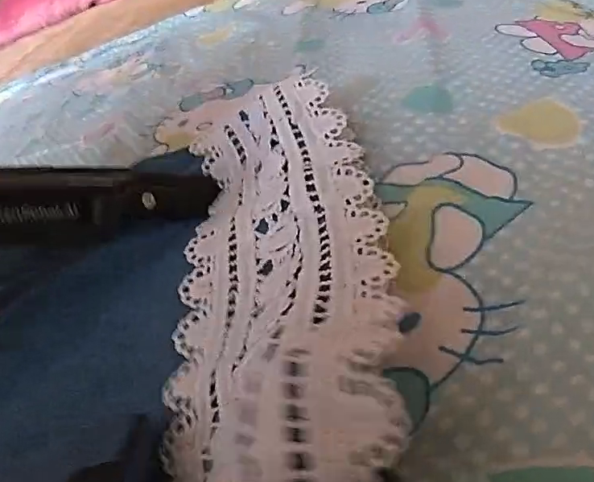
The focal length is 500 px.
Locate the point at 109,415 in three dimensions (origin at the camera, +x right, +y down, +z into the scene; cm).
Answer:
(-5.5, 5.1, 13.2)

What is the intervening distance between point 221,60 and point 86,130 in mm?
111

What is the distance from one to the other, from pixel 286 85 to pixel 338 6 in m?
0.16

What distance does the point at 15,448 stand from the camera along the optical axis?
0.434 feet

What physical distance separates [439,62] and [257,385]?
19.4 centimetres

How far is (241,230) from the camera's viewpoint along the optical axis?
164 millimetres

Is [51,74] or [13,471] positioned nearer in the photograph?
[13,471]

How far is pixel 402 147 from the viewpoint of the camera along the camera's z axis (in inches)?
7.44

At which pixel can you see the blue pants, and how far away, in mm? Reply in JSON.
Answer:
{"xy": [36, 353], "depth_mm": 164}

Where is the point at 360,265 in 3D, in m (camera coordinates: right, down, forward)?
(0.017, 0.006, 0.131)

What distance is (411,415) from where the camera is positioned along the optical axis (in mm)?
109

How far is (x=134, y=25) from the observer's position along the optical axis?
0.56m

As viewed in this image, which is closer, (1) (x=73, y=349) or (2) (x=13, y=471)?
(2) (x=13, y=471)

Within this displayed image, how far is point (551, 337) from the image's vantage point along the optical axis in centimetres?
11.1

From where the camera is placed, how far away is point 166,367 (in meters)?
0.14

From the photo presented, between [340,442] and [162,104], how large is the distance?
0.914 ft

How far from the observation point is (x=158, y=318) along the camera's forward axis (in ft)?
0.51

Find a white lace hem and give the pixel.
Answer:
(286, 297)

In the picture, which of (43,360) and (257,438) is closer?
(257,438)
